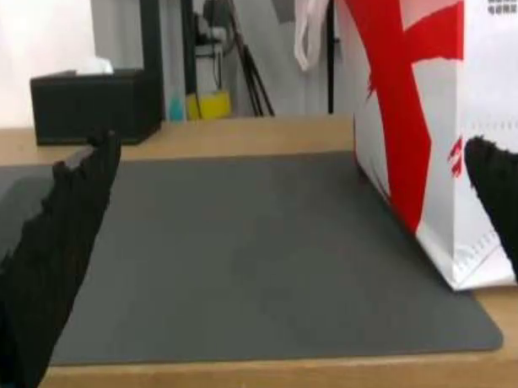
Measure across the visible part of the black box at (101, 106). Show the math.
Actual span ≈ 22.5 cm
Edges: (33, 107), (162, 106)
Span in the image = √((162 - 33)² + (107 - 106)²) = 129 px
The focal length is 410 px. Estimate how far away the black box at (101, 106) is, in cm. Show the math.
Distance from the camera = focal length · actual span / span in the image = 410 · 22.5 / 129 = 71.5 cm
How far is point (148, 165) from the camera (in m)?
0.609
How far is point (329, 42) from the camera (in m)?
2.717
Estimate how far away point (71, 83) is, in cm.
71.2
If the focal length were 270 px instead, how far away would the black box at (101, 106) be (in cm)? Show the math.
Distance from the camera = focal length · actual span / span in the image = 270 · 22.5 / 129 = 47.1 cm
